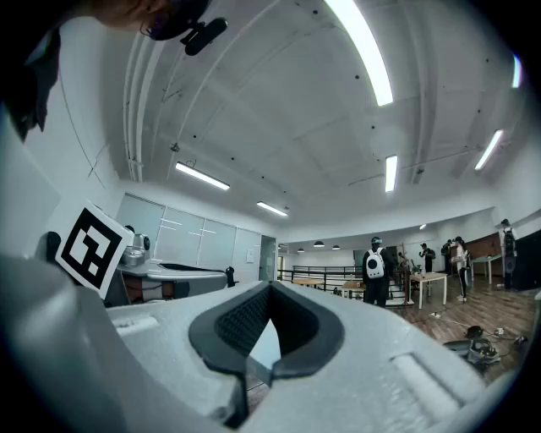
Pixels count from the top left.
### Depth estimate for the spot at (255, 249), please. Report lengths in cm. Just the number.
441.5

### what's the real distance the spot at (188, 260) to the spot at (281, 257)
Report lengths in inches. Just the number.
200.4

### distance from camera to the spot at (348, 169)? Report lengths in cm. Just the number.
299.1

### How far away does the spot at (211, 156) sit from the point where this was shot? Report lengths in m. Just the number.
2.751

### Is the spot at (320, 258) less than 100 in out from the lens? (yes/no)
No.

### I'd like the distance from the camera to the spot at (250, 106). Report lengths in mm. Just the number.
1820

